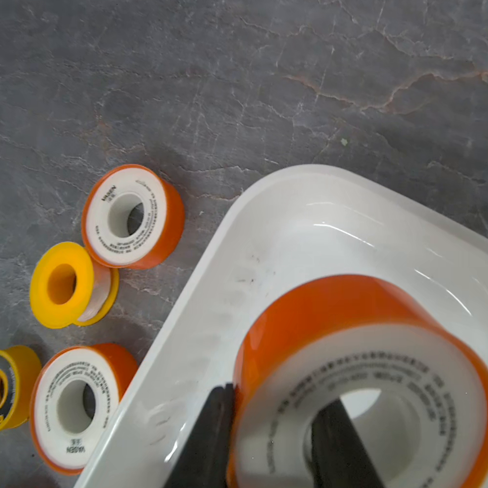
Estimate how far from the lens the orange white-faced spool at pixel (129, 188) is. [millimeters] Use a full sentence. From the viewpoint of this photo, the orange white-faced spool at pixel (129, 188) is 242 mm away.
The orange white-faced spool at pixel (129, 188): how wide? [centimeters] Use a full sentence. A grasp on the orange white-faced spool at pixel (129, 188) requires a jaw opening of about 7.6 cm.
